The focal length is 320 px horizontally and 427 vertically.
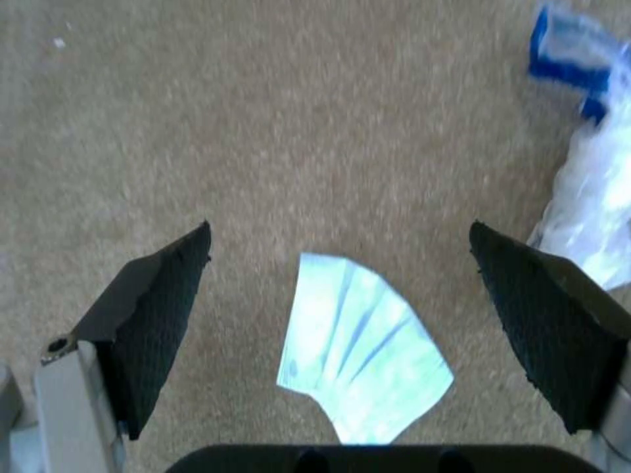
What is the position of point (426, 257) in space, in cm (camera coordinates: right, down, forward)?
(8.3, 1.1, 23.6)

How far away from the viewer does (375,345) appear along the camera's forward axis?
218 mm

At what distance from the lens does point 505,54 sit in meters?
0.26

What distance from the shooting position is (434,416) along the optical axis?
211 mm

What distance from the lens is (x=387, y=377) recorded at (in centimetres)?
21.3

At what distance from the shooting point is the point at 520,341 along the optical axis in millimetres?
97

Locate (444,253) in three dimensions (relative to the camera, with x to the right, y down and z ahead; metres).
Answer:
(0.095, 0.009, 0.234)

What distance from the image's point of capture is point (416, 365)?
211 mm

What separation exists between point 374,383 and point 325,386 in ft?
0.11

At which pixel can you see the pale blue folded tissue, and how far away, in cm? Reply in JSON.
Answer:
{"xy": [362, 368], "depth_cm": 21.6}

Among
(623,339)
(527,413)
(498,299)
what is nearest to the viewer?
(623,339)

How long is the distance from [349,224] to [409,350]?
85mm

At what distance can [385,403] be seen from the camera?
0.21 meters

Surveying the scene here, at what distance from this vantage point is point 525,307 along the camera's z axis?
95 mm

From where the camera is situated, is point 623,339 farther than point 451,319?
No

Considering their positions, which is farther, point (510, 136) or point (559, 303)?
point (510, 136)

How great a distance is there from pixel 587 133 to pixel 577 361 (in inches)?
7.60
